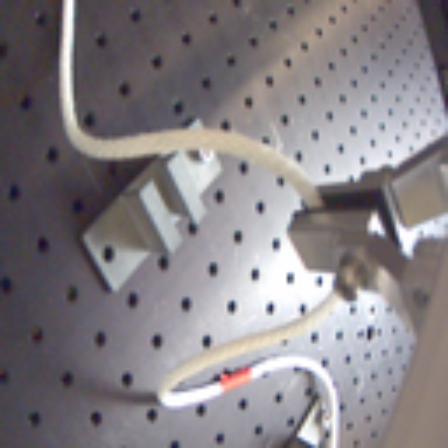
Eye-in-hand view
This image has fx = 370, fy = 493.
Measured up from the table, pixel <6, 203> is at 0 millimetres.
